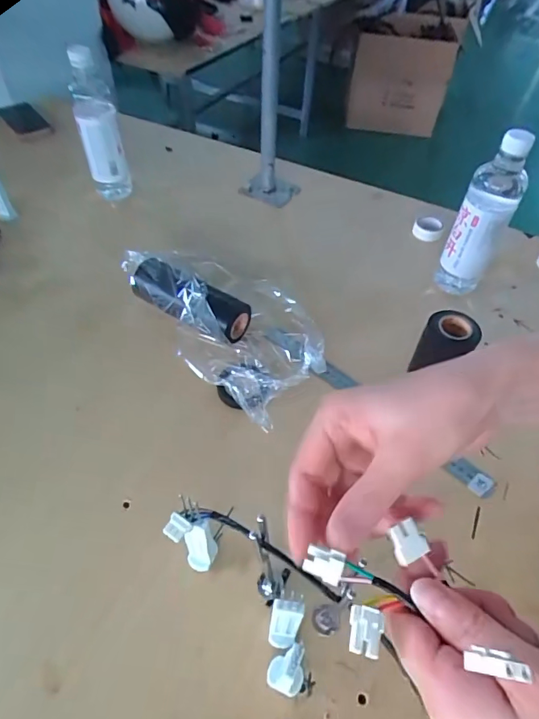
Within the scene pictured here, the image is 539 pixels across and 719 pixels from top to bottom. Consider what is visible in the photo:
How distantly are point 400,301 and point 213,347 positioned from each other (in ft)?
1.002

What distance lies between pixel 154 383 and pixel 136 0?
5.068 ft

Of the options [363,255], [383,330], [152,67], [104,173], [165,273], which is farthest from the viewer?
[152,67]

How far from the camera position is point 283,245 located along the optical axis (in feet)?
2.925

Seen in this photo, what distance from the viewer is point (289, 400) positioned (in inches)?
21.58

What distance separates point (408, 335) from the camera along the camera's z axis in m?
0.677

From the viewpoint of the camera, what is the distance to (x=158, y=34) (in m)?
1.607

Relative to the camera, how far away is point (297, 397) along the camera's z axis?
0.548m

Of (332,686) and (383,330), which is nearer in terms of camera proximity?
(332,686)

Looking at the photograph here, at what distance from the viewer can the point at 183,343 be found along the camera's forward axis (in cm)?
57.9

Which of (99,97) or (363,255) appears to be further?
(363,255)

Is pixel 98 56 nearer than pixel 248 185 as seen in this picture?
No

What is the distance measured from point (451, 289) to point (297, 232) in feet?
1.070

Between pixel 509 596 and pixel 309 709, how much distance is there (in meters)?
0.217

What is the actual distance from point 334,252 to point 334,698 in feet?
2.337

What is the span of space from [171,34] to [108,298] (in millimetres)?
1462

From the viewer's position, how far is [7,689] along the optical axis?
14.37 inches

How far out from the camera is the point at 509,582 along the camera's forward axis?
1.453 ft

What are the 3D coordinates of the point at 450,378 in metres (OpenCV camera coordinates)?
(0.095, 0.010, 0.238)

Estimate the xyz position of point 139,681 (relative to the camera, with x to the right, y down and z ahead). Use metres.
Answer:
(-0.108, 0.267, 0.378)

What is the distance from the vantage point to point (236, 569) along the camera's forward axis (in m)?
0.427

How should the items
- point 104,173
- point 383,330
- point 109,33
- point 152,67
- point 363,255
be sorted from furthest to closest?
point 152,67 → point 109,33 → point 363,255 → point 104,173 → point 383,330

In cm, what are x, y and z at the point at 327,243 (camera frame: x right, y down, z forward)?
(11.2, -22.6, 88.3)
